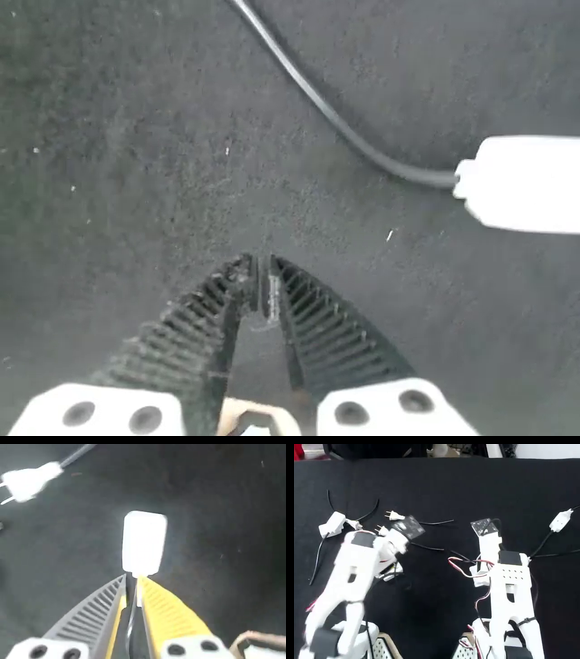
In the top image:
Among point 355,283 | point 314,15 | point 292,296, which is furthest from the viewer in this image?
point 355,283

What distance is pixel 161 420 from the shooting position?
72 millimetres

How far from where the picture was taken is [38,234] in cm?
17.3

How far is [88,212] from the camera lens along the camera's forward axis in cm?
16.8

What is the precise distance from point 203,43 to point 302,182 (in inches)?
2.42

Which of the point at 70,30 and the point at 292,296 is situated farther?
the point at 70,30

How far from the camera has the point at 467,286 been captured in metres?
0.177

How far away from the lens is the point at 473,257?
0.565 ft

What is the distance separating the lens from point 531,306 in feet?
0.593

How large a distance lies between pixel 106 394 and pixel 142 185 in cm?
10.2

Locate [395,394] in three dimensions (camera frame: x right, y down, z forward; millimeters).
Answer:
(18, 33, 78)

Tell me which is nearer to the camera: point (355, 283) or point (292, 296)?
point (292, 296)

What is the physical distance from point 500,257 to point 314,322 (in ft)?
0.355

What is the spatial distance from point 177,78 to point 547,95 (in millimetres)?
135

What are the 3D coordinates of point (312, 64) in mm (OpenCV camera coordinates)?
(5, -55, 147)

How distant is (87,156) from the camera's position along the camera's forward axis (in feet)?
0.528

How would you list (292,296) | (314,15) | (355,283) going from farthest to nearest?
(355,283)
(314,15)
(292,296)

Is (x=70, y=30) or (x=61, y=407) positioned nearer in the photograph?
(x=61, y=407)

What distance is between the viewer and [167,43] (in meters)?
0.146

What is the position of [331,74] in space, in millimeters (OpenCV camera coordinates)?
(12, -52, 147)

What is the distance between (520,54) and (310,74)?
0.245 ft

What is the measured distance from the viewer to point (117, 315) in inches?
7.26

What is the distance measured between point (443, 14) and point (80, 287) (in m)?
0.181
